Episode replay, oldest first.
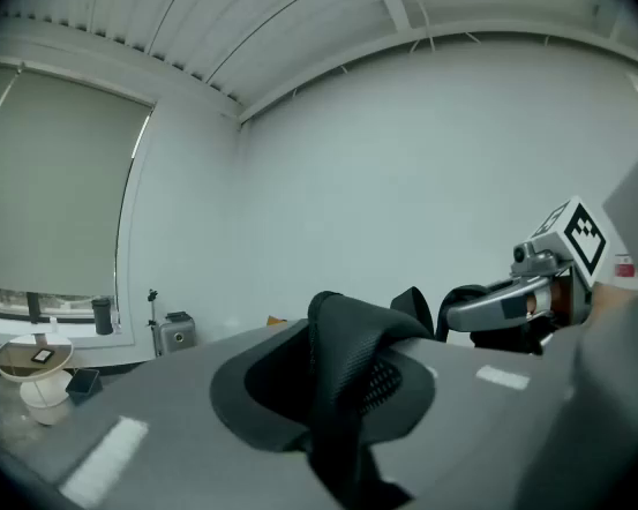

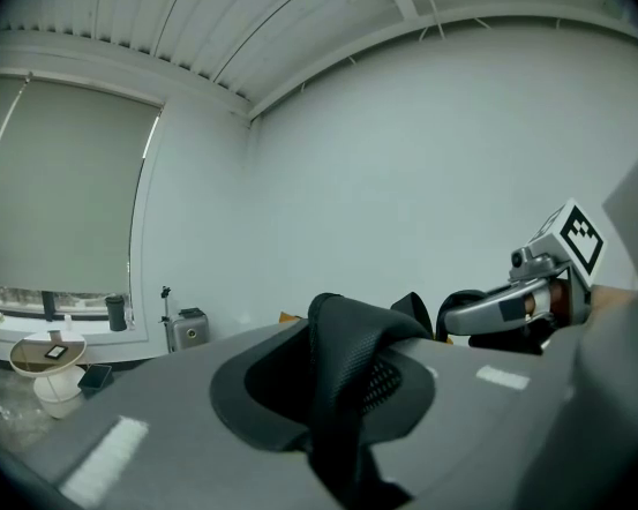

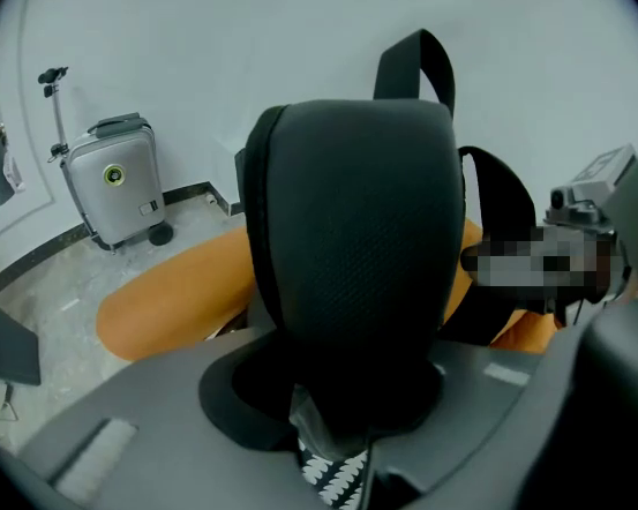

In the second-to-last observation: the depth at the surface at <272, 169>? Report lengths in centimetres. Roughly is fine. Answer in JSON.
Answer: {"result_cm": 156}
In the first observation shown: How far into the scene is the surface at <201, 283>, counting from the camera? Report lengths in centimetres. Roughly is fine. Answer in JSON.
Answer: {"result_cm": 160}
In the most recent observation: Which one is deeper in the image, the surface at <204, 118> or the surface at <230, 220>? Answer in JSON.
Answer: {"result": "surface at <230, 220>"}
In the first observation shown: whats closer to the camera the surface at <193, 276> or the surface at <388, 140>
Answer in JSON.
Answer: {"result": "surface at <388, 140>"}
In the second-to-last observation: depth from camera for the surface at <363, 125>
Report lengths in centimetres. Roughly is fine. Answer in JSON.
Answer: {"result_cm": 99}
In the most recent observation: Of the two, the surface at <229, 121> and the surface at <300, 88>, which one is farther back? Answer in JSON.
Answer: {"result": "surface at <229, 121>"}
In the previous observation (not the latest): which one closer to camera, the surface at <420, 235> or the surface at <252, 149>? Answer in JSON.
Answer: {"result": "surface at <420, 235>"}
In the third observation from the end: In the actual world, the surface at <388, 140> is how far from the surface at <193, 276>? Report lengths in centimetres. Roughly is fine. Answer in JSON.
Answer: {"result_cm": 205}
